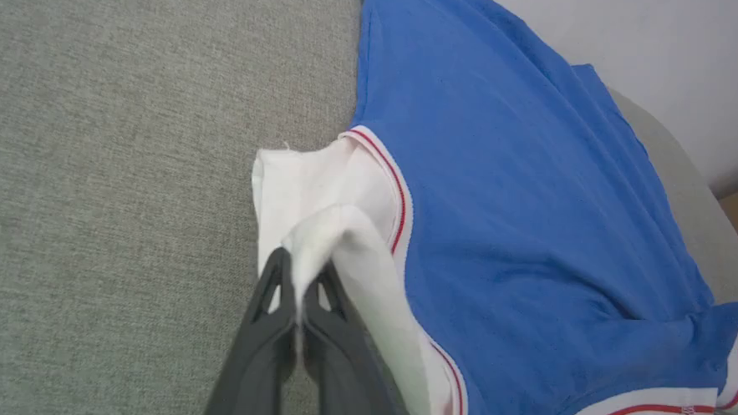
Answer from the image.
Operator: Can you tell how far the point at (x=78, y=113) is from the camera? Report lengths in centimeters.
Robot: Around 15.8 cm.
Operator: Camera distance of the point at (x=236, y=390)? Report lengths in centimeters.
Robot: Depth: 6.3 cm.
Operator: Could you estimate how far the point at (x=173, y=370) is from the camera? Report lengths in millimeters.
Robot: About 148 mm.
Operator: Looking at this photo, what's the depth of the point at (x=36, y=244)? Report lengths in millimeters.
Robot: That's 135 mm.
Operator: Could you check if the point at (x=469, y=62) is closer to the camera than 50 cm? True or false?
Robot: True.
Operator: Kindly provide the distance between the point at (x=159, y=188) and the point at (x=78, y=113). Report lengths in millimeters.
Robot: It comes to 46 mm.
